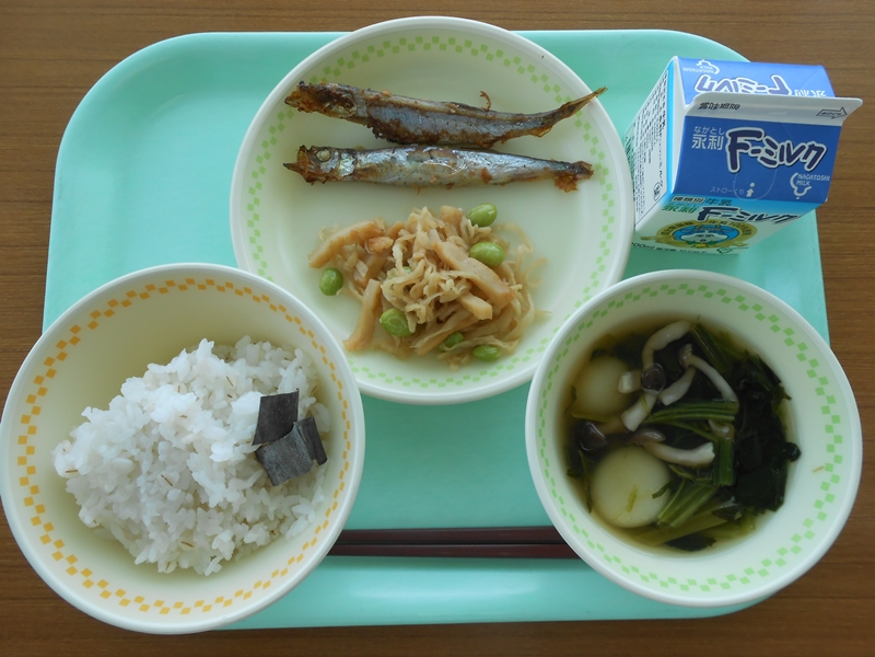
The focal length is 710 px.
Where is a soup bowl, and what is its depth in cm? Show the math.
Location: (801, 418)
Opposite edges: (604, 294), (797, 576)
Size in the image = sqrt((797 - 604)^2 + (576 - 294)^2) = 342 px
Actual size: about 13.4 cm
Depth = focal length * actual size / size in the image = 710 * 13.4 / 342 = 27.8 cm
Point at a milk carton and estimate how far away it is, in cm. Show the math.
Location: (731, 151)
Opposite edges: (637, 210), (831, 92)
Size in the image = sqrt((831 - 637)^2 + (210 - 92)^2) = 227 px
Actual size: about 9.1 cm
Depth = focal length * actual size / size in the image = 710 * 9.1 / 227 = 28.5 cm
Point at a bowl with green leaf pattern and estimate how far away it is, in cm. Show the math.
Location: (693, 437)
Opposite edges: (572, 319), (818, 558)
Size in the image = sqrt((818 - 572)^2 + (558 - 319)^2) = 343 px
Actual size: about 14.4 cm
Depth = focal length * actual size / size in the image = 710 * 14.4 / 343 = 29.8 cm
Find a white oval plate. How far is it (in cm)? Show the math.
Location: (536, 208)
Opposite edges: (237, 165), (631, 208)
Size in the image = sqrt((631 - 237)^2 + (208 - 165)^2) = 396 px
Actual size: about 19.9 cm
Depth = focal length * actual size / size in the image = 710 * 19.9 / 396 = 35.7 cm
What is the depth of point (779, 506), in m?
0.288
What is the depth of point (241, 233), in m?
0.335
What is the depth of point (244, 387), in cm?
28.4
